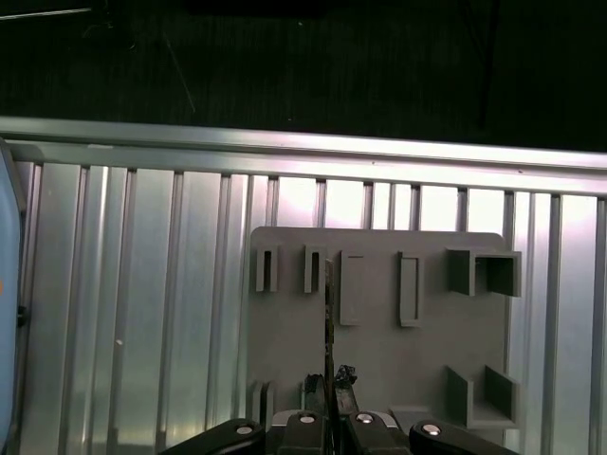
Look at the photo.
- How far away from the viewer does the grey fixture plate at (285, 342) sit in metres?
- 0.303 m
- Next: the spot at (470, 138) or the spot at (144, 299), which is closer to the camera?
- The spot at (144, 299)
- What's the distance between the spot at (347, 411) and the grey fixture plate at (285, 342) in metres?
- 0.179 m
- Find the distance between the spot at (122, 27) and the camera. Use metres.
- 1.112 m
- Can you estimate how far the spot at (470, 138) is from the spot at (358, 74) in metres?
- 0.386 m
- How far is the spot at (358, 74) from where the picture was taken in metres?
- 1.114 m
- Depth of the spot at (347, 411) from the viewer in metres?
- 0.129 m
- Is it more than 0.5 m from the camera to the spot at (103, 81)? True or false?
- True
